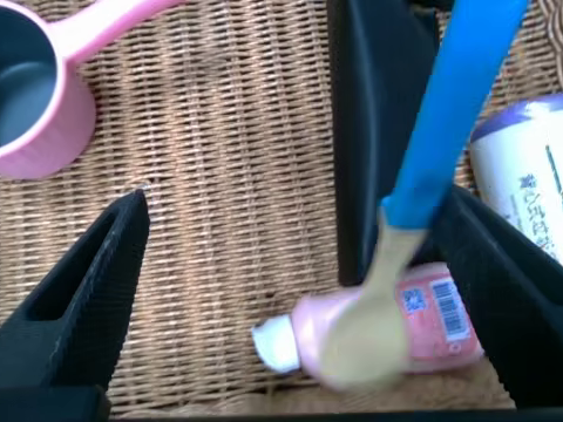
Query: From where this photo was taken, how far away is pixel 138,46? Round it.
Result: 10 in
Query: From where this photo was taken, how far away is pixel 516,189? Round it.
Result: 8 in
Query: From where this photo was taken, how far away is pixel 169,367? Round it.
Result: 9 in
